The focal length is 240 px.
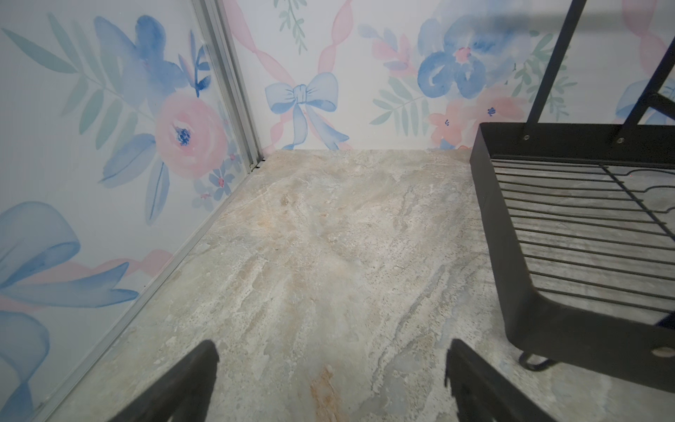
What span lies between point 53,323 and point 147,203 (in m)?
0.142

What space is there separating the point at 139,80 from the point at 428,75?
41.1 centimetres

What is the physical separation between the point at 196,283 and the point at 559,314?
11.86 inches

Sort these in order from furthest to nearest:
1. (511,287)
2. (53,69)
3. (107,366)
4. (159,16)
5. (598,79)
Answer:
(598,79) > (159,16) > (53,69) > (107,366) > (511,287)

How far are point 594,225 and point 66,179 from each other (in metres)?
0.548

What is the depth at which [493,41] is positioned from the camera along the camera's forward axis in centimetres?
34.5

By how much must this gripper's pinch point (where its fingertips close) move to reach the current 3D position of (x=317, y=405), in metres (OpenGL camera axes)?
(-0.009, -0.072, -0.070)

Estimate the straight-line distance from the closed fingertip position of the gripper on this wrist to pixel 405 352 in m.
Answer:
0.117

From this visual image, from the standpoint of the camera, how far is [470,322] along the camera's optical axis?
7.72 inches

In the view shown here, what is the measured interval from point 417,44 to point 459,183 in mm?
211

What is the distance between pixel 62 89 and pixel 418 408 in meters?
0.401

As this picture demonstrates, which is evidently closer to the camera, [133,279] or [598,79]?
[133,279]

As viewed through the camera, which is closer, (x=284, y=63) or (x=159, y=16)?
(x=159, y=16)

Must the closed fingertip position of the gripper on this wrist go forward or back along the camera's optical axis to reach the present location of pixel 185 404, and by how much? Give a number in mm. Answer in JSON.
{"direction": "back", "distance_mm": 20}

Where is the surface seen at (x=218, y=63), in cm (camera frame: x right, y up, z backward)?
(-19.8, 24.9, -41.1)

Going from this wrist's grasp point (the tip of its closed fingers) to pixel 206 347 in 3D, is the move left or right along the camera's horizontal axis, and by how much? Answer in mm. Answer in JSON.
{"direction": "left", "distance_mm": 45}

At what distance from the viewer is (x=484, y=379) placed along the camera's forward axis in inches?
2.83

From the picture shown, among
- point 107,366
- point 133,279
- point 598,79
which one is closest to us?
point 107,366

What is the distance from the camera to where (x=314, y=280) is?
24.2 cm

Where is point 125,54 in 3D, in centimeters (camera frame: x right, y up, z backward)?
(-24.5, 18.0, -28.0)

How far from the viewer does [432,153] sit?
1.386ft

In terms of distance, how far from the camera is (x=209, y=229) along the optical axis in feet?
1.056

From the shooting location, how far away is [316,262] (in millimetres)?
260

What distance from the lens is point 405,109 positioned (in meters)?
0.419

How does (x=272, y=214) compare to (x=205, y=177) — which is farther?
(x=205, y=177)

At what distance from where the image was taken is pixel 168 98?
0.335 metres

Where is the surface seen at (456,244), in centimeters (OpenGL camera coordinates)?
(13.6, -2.9, -25.9)
